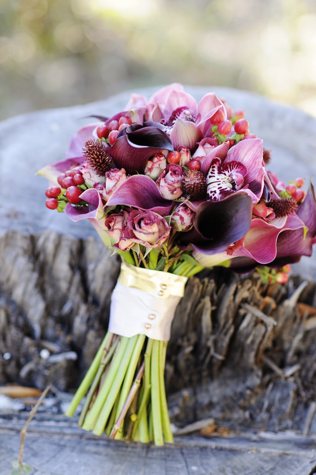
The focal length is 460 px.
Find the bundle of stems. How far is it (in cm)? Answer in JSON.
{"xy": [131, 373], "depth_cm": 44.7}
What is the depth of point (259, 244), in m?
0.41
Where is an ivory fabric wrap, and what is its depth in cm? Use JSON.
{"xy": [144, 302], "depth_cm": 44.5}
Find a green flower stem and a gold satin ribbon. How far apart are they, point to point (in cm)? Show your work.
Green flower stem: at (156, 395), depth ≈ 45.6 cm
Gold satin ribbon: at (152, 281), depth ≈ 43.5 cm
Difference in the image plane ≈ 11.6 cm
Depth difference = 45.6 − 43.5 = 2.1 cm
Total distance = √(difference in the image plane² + depth difference²) = √(11.6² + 2.1²) = 11.8 cm
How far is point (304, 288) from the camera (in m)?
0.55
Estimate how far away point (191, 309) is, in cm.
52.5
